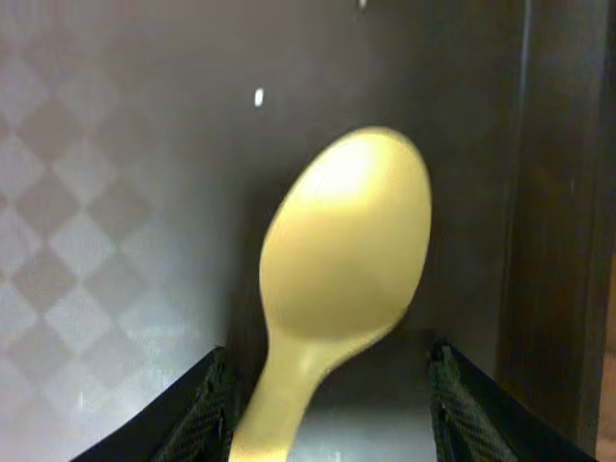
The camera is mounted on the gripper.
1. How far ahead along the tool axis is the checker-textured brown tray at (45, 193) from the TCP?
2.1 cm
2. tcp to the smooth pale yellow plastic spoon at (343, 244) along the approach axis, how far
0.6 cm
3. Left/right offset of the checker-textured brown tray with respect to the end effector?
6.6 cm to the left
